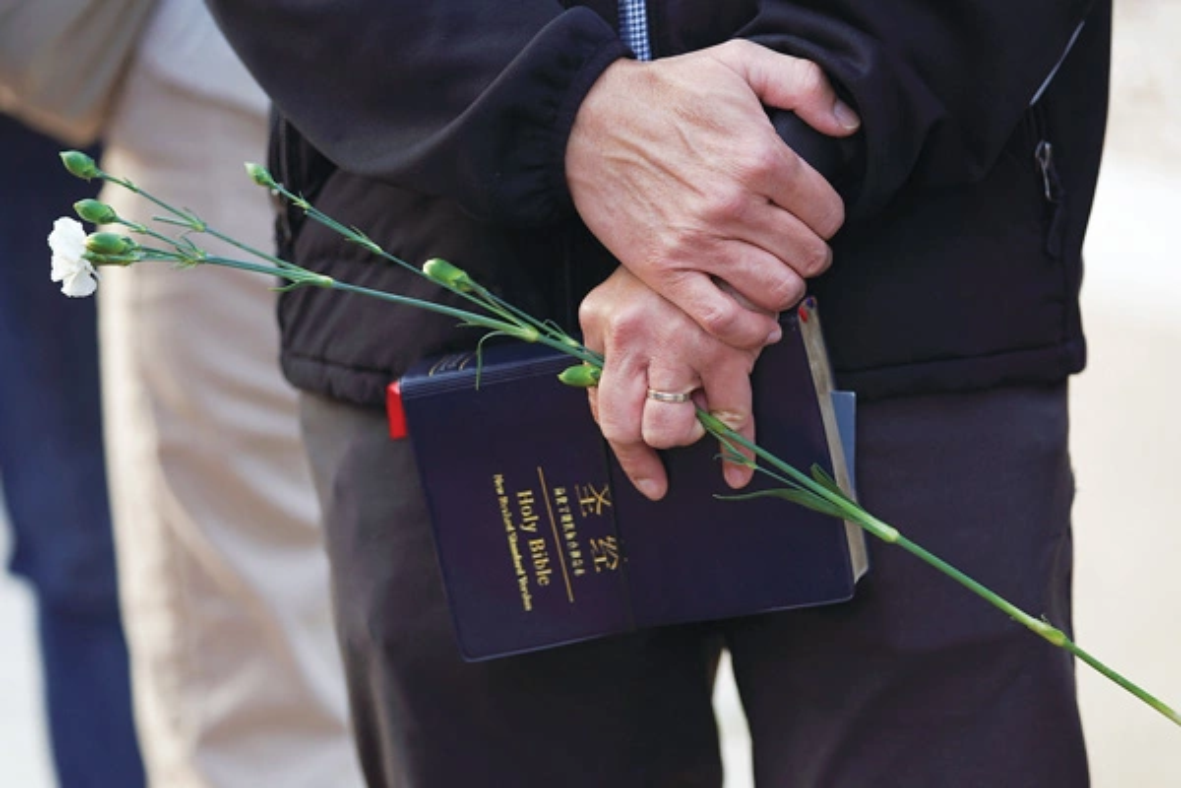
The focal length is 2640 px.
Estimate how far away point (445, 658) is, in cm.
127.2
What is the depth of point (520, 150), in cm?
115.8
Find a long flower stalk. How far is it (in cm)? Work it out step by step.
Location: (508, 326)
Edges: (67, 168), (1178, 720)
Size in pixels = sqrt((1178 - 67)**2 + (720 - 168)**2) = 1241 px
Real size ~ 49.4 cm
Depth = focal length * real size / size in pixels = 2640 * 49.4 / 1241 = 105.1 cm
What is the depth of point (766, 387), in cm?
115.2
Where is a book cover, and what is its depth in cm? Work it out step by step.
Location: (593, 523)
Edges: (428, 499), (861, 534)
Size in pixels = sqrt((861 - 428)**2 + (534 - 499)**2) = 434 px
Real size ~ 19.7 cm
Depth = focal length * real size / size in pixels = 2640 * 19.7 / 434 = 119.8 cm
